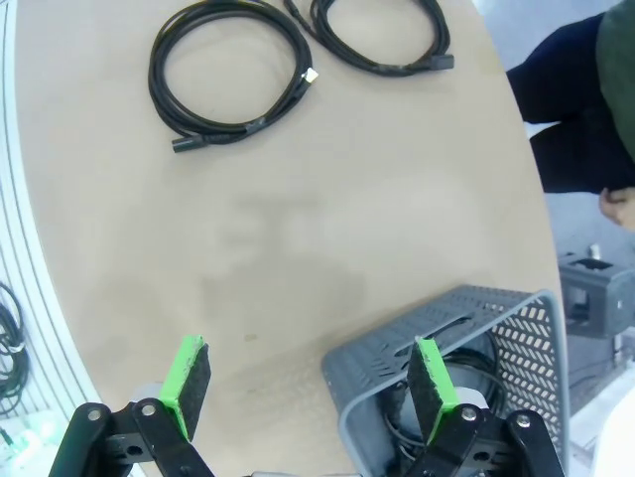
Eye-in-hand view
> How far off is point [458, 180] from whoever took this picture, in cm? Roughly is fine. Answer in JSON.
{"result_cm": 39}
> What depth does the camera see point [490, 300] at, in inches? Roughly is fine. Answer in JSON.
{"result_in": 12}
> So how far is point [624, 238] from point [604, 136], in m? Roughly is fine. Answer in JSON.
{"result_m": 1.62}
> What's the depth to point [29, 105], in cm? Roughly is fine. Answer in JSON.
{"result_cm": 29}
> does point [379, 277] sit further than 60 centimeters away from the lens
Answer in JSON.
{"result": false}
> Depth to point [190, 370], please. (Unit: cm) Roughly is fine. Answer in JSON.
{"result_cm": 11}
